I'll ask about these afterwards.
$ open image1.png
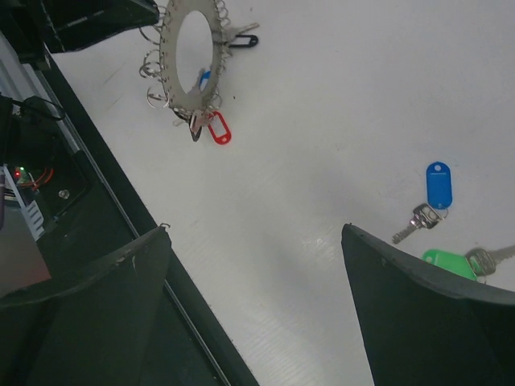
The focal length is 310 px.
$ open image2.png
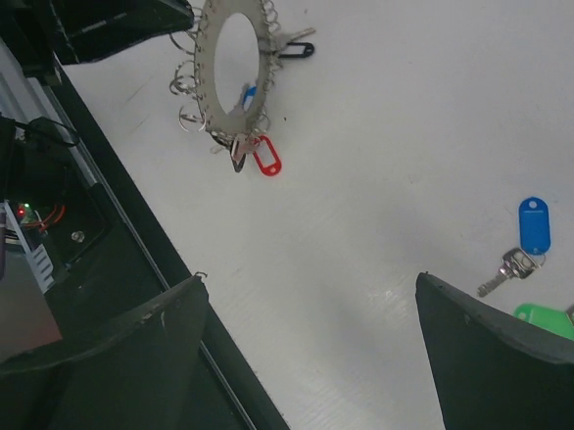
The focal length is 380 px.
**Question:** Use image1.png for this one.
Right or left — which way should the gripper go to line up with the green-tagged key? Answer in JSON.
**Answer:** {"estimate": "right"}

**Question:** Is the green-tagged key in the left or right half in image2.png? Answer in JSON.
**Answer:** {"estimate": "right"}

